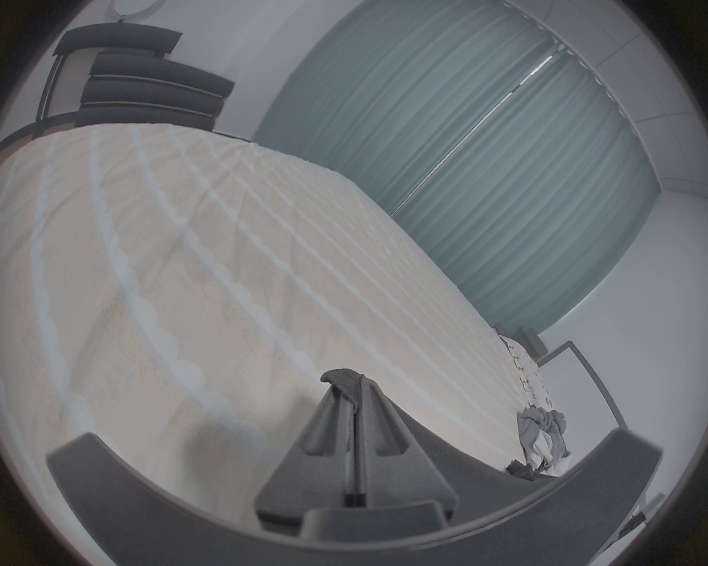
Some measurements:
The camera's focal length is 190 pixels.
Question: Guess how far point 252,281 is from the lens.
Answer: 18.6 cm.

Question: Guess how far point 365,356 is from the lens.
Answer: 22.5 cm.

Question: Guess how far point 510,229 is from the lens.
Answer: 117.8 cm.

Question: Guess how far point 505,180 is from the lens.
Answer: 107.5 cm.

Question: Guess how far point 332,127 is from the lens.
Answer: 135.5 cm.

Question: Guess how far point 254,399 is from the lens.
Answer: 11.8 cm.

